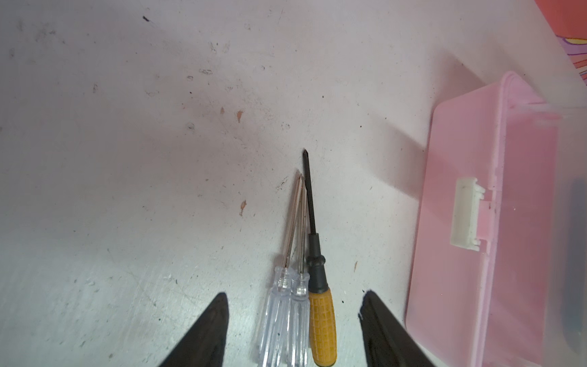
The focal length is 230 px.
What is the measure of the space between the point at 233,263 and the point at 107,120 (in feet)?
0.385

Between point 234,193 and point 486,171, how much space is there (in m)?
0.215

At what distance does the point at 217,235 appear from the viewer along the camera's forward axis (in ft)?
0.536

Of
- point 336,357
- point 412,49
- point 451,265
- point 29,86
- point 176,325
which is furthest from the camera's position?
point 412,49

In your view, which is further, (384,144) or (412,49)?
(412,49)

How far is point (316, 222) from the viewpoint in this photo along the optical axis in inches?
7.85

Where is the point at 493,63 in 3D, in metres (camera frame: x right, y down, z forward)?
(0.297, -0.166, 0.334)

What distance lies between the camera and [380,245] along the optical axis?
232 millimetres

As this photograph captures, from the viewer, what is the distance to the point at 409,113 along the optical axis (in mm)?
251

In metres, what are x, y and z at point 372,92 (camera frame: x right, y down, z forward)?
(0.079, -0.086, 0.227)

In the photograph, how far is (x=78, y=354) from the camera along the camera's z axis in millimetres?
131

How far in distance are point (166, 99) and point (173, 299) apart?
123mm

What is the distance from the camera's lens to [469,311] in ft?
0.631

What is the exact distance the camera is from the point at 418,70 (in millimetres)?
258

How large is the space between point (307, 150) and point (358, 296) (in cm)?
14.0

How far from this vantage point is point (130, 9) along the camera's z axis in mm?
139

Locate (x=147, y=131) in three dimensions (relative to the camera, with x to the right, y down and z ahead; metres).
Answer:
(-0.093, -0.031, 0.144)

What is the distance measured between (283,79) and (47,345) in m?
0.213

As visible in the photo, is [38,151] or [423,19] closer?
[38,151]

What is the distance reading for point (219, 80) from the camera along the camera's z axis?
163 millimetres

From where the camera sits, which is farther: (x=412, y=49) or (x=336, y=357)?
(x=412, y=49)

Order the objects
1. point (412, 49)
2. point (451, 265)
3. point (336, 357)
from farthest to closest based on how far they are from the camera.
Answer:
point (412, 49), point (451, 265), point (336, 357)

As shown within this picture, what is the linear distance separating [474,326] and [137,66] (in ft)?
1.007
